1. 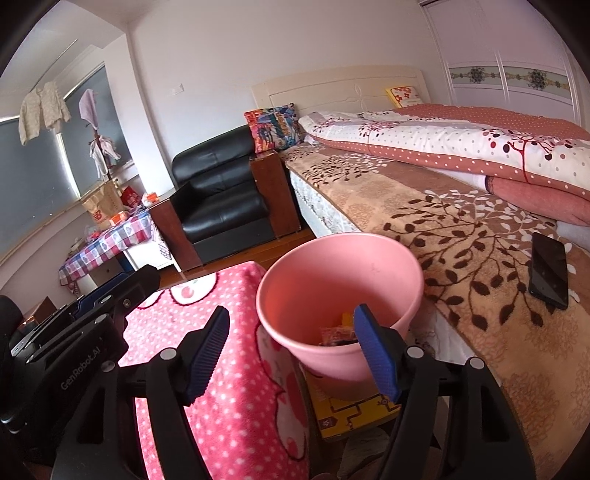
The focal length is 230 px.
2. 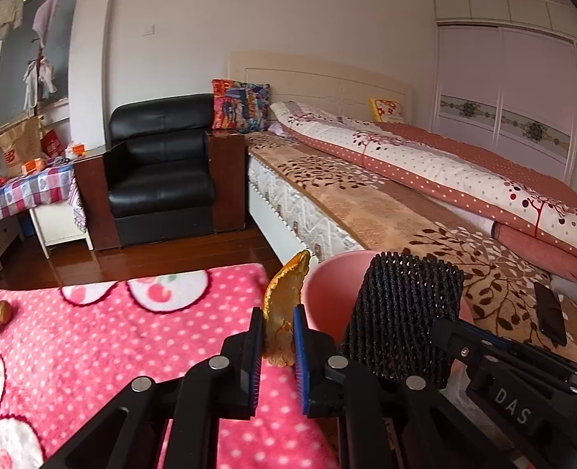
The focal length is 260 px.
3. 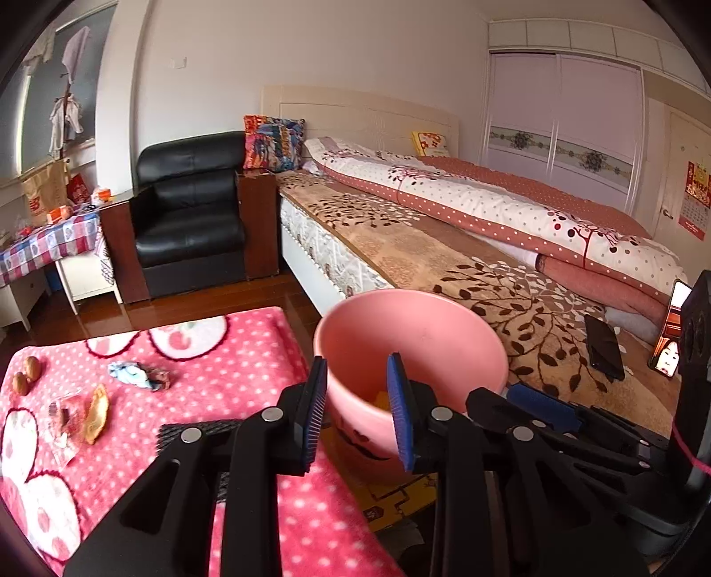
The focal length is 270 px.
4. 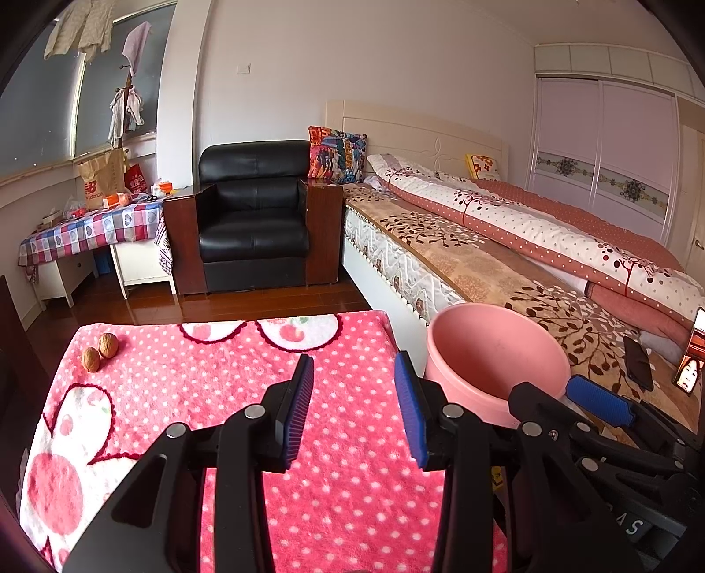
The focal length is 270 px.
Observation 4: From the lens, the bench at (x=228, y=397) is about 264 millimetres away.
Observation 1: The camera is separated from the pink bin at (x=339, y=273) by 401 millimetres.
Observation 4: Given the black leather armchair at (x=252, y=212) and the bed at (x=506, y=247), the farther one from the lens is the black leather armchair.
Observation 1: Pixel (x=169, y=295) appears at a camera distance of 414 millimetres.
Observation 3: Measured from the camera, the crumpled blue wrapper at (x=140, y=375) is 218 millimetres away.
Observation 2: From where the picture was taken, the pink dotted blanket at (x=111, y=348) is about 215 millimetres away.
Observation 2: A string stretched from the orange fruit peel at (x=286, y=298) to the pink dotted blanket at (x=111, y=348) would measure 235 millimetres.
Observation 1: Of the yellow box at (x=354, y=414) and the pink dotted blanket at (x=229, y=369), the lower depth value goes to the pink dotted blanket.
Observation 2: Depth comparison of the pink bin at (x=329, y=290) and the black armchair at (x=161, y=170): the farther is the black armchair.
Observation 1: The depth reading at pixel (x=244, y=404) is 199 millimetres.
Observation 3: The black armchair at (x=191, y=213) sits 1227 millimetres from the camera.
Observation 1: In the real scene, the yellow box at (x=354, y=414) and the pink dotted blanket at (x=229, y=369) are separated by 251 millimetres, point to point.
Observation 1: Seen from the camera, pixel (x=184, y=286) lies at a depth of 421 millimetres.
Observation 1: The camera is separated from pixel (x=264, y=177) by 1292 millimetres.
